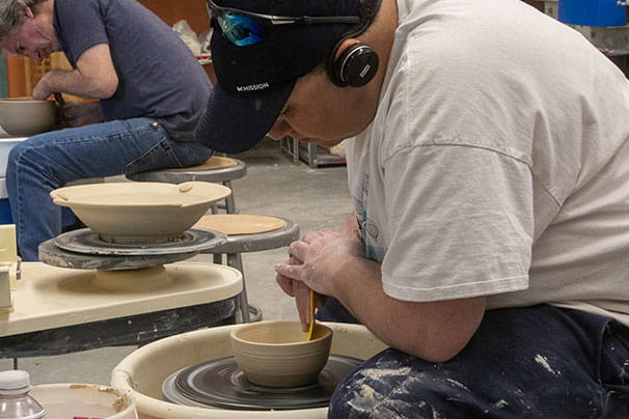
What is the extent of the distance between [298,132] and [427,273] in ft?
1.14

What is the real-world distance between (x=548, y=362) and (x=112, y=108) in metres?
2.99

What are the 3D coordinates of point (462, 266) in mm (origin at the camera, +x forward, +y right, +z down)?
(1391, 181, 69)

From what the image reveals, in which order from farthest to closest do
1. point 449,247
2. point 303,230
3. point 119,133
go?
point 303,230 > point 119,133 > point 449,247

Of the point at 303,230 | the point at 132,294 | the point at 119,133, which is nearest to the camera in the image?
the point at 132,294

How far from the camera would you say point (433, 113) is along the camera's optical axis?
141 centimetres

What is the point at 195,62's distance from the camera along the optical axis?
4.37 metres

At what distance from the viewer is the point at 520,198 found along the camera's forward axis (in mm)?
1420

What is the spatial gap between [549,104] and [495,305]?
0.95ft

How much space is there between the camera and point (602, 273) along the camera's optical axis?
159 centimetres

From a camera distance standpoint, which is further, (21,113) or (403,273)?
(21,113)

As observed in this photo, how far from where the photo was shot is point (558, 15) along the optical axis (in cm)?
477

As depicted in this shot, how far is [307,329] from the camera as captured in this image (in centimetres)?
177

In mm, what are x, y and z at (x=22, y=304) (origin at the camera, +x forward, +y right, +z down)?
(2145, -554, 180)

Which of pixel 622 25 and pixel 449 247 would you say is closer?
pixel 449 247

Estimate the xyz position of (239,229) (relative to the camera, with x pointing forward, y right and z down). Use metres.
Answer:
(3.40, -0.23, 0.06)

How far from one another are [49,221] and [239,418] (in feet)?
8.45

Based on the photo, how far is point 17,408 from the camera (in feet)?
4.35

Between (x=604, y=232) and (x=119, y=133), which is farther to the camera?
(x=119, y=133)

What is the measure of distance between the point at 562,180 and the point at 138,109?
286 cm

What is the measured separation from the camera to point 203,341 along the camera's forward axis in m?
1.88

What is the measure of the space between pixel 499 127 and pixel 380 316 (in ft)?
0.98

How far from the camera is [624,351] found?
1.59 m
